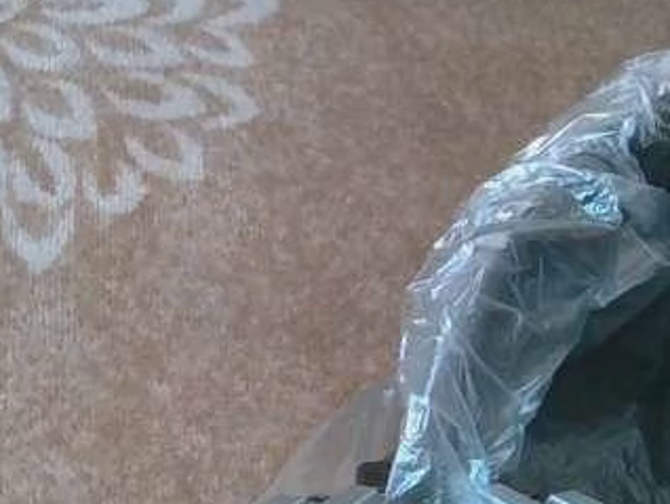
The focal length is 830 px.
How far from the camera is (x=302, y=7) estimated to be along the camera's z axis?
1.935ft

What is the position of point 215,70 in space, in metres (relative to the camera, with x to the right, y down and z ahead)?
(-0.077, -0.118, 0.551)

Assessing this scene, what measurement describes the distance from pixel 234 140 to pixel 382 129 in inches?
3.72

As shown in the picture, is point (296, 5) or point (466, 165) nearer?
point (466, 165)

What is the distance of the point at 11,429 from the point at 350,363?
0.572ft

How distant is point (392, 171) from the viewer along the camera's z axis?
1.709 feet

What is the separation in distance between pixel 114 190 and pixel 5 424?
0.149 meters

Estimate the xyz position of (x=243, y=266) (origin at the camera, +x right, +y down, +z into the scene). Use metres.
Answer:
(-0.051, 0.009, 0.474)

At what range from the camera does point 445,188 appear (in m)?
0.518

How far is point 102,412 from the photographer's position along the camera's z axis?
0.422m

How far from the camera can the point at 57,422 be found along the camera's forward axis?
1.366 feet

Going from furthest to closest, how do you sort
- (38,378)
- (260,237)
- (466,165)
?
(466,165), (260,237), (38,378)

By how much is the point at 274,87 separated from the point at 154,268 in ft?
0.504

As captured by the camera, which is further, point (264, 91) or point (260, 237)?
point (264, 91)

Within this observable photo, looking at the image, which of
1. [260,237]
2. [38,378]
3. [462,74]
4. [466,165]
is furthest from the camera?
[462,74]

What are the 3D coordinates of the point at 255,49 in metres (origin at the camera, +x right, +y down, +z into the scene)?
(-0.052, -0.135, 0.565)

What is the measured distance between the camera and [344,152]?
525 millimetres

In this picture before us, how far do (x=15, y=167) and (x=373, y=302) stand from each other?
0.224 metres

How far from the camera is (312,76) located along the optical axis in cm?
55.6

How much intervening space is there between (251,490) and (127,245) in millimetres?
158

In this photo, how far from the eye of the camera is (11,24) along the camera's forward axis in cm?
55.4

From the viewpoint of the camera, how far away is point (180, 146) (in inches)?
20.29

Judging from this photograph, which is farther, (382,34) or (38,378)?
(382,34)
